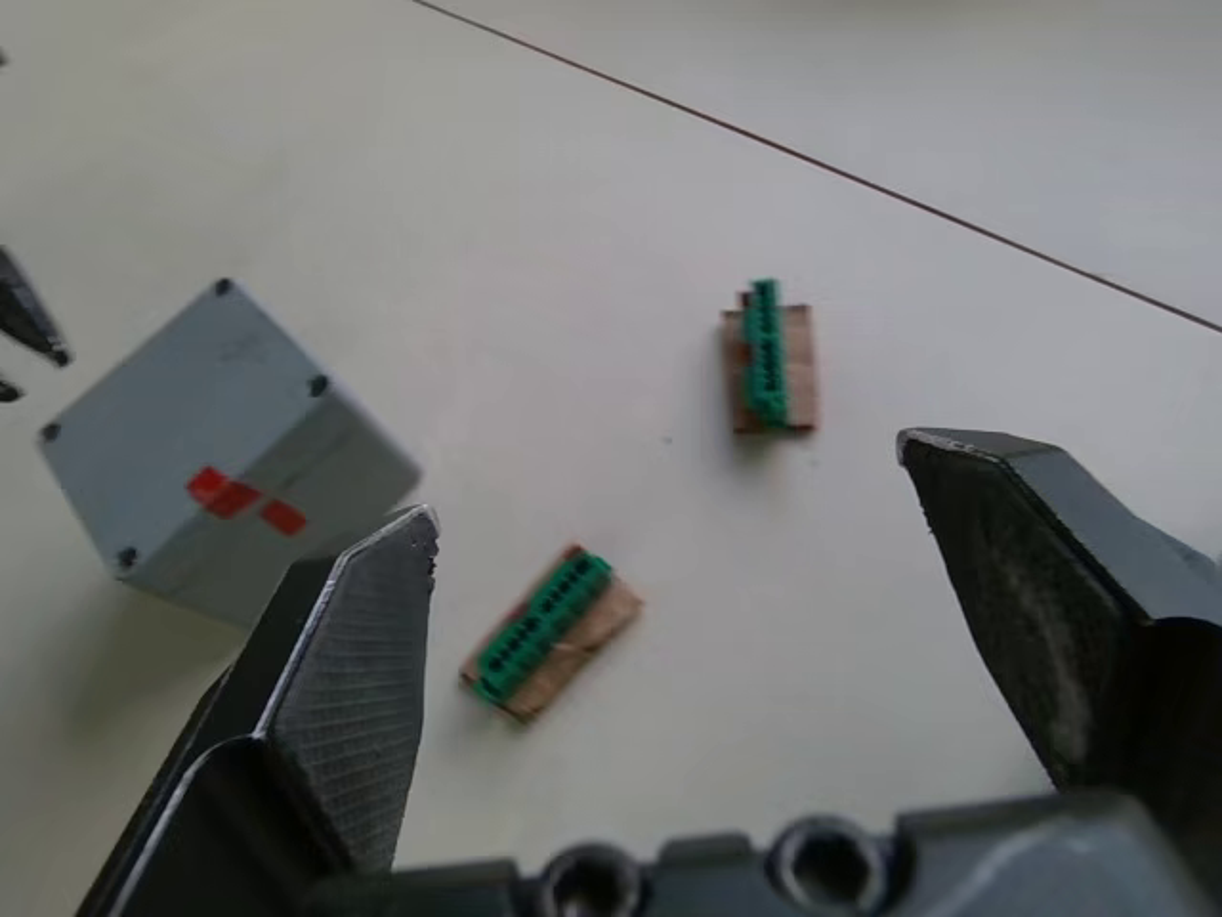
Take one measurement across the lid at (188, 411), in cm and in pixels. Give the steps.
Real size ≈ 6.9 cm
Endpoints: (77, 510), (280, 330)
Size in the image = √((280 - 77)² + (510 - 330)²) = 271 px
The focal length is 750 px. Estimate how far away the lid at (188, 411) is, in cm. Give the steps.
Distance from the camera = focal length · real size / size in the image = 750 · 6.9 / 271 = 19.1 cm
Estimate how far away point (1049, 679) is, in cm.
7.1
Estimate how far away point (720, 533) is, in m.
0.209
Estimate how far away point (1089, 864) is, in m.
0.046
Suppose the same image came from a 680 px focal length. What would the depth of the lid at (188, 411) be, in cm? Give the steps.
Distance from the camera = focal length · real size / size in the image = 680 · 6.9 / 271 = 17.3 cm
